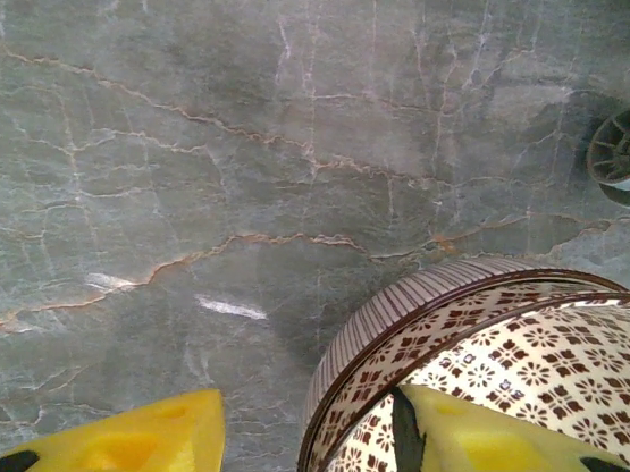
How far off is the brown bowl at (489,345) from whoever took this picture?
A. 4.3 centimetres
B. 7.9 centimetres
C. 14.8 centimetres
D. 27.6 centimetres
C. 14.8 centimetres
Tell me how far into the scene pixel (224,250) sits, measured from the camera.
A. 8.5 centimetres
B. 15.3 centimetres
B. 15.3 centimetres
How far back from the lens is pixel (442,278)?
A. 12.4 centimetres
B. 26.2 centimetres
A. 12.4 centimetres
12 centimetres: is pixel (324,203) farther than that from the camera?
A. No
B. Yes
B. Yes
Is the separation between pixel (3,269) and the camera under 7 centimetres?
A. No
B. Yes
A. No
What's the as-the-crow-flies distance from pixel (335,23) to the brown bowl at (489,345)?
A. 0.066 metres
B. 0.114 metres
B. 0.114 metres
